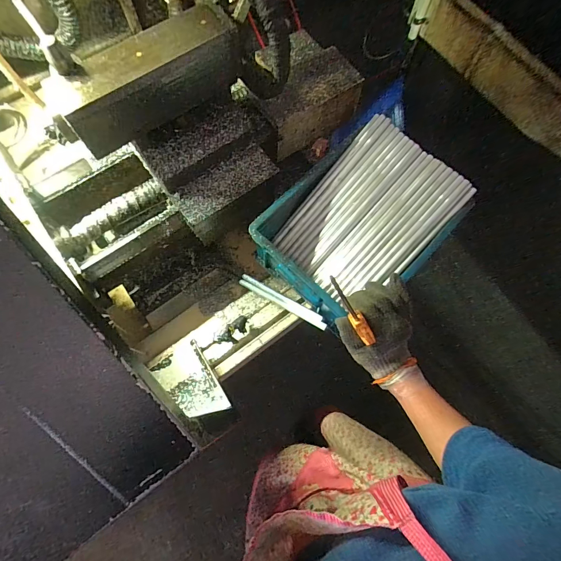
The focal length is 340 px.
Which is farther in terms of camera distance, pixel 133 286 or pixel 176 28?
pixel 133 286

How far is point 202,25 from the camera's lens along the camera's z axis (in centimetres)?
49.2

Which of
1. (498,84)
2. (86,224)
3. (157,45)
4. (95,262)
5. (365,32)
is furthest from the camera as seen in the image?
(365,32)

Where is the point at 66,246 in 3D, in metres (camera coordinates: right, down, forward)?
(-0.404, -0.064, 0.644)

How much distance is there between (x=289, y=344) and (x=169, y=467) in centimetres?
54.5

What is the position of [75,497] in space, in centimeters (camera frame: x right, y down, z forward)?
(-13.0, 13.8, 21.6)

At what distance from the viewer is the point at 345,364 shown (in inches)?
27.75

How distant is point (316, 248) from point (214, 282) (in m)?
0.279

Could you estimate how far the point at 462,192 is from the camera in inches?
23.32

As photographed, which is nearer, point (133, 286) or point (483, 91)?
point (133, 286)

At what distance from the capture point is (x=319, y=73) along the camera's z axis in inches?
29.88

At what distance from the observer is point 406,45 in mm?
1114

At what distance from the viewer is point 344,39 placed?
131.3 centimetres

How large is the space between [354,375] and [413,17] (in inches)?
43.34

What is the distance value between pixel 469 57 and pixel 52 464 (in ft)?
4.182

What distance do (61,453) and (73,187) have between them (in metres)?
0.612

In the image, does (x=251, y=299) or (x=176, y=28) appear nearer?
(x=176, y=28)

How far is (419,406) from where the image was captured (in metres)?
0.491

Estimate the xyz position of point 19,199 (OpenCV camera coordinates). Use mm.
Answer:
(-451, -140, 588)

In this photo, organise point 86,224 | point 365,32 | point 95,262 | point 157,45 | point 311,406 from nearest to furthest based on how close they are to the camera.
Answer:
point 157,45, point 95,262, point 86,224, point 311,406, point 365,32

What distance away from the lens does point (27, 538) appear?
0.687 ft

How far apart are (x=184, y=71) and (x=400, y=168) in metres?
0.399

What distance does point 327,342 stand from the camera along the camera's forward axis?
0.723 meters
